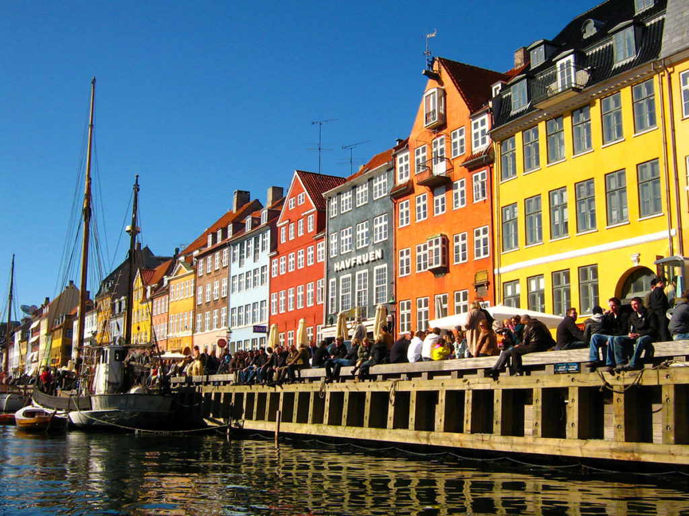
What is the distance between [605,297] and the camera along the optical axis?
89.0ft

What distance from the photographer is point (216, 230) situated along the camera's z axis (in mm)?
69688

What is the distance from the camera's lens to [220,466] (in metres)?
18.1

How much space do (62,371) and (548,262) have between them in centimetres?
2610

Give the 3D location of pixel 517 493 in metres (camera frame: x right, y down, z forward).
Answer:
(2.63, 3.58, 12.49)

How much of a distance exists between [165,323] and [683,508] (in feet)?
225

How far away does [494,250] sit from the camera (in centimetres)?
3281

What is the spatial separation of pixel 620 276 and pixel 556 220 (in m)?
3.96

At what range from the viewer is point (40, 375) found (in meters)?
49.6

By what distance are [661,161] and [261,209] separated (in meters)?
43.1

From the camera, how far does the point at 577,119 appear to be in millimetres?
29391

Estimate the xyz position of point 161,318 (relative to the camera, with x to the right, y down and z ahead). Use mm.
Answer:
(-17207, 5672, 77500)

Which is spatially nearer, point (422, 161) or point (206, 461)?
point (206, 461)

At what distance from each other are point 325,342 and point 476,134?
1445 centimetres

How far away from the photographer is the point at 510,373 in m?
16.5

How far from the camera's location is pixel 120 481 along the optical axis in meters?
15.5

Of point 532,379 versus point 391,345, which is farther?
point 391,345

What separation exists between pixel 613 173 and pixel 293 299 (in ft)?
89.9

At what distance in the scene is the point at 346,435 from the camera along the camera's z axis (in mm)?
21547

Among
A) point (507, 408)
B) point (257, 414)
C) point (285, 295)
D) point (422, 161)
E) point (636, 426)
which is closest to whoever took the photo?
point (636, 426)

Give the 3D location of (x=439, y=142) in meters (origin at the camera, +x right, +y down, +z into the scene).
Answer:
(4.31, -5.29, 37.50)

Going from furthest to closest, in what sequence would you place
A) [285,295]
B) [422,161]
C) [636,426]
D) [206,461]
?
[285,295], [422,161], [206,461], [636,426]

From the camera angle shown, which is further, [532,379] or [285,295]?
[285,295]
